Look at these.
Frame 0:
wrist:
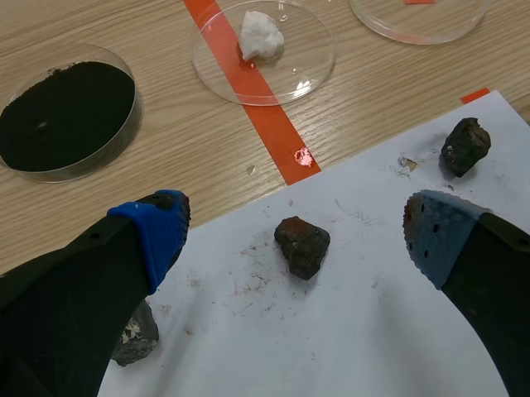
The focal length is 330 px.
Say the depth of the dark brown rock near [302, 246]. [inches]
Approx. 5.5 inches.
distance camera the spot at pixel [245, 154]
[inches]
Approx. 7.1 inches.
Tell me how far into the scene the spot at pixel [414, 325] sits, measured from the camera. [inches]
Approx. 5.6 inches.
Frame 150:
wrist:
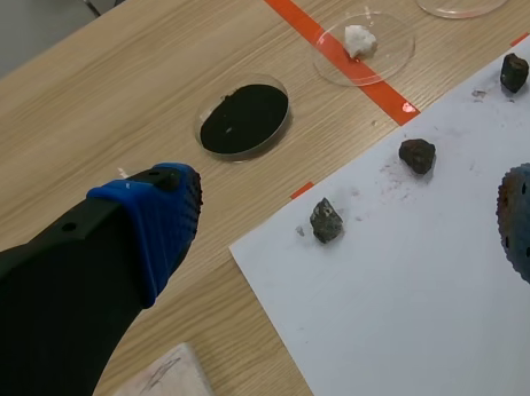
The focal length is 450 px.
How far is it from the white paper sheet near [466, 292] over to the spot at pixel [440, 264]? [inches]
Approx. 0.9 inches.
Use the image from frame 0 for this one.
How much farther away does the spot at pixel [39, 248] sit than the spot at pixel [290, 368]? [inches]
Approx. 0.9 inches.
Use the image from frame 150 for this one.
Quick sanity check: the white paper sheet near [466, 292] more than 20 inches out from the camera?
No.
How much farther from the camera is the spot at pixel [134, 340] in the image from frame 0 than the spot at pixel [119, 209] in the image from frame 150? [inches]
1.4 inches.
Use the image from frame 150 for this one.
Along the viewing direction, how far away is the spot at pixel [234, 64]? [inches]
Approx. 17.5 inches.
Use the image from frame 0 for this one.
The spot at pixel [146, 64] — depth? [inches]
Approx. 8.1 inches.
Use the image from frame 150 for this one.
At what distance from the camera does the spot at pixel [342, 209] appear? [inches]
Approx. 12.8 inches.
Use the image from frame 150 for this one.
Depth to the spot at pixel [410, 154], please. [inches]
Approx. 12.2 inches.
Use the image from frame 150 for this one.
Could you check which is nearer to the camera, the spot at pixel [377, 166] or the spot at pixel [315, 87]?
The spot at pixel [377, 166].
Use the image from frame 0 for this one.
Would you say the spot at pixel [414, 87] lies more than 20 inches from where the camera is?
No.
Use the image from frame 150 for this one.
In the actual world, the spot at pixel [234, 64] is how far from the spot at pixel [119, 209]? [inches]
Approx. 14.9 inches.
